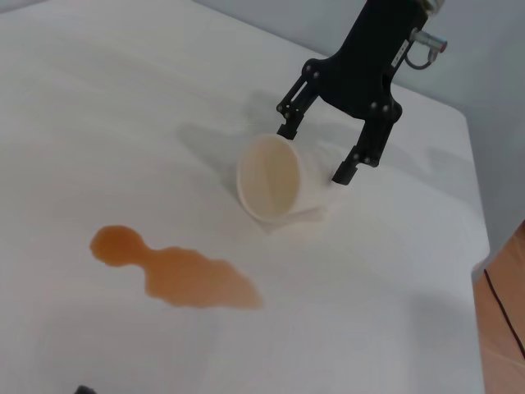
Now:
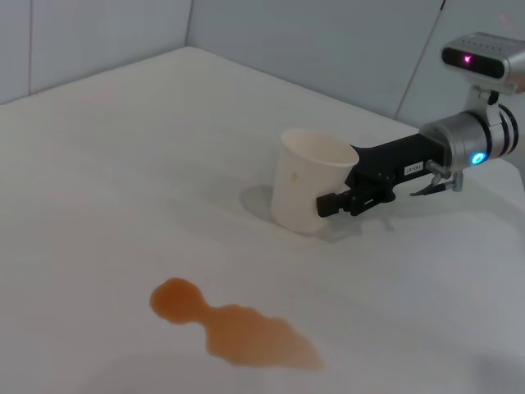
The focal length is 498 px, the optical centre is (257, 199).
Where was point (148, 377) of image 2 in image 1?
[83, 318]
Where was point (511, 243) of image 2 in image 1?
[452, 187]
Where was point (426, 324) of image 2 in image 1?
[365, 264]
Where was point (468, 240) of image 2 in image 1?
[412, 184]
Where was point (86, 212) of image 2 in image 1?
[19, 154]
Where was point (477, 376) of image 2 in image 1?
[411, 311]
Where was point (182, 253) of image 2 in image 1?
[122, 197]
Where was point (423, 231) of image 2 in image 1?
[369, 176]
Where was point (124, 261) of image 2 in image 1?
[59, 205]
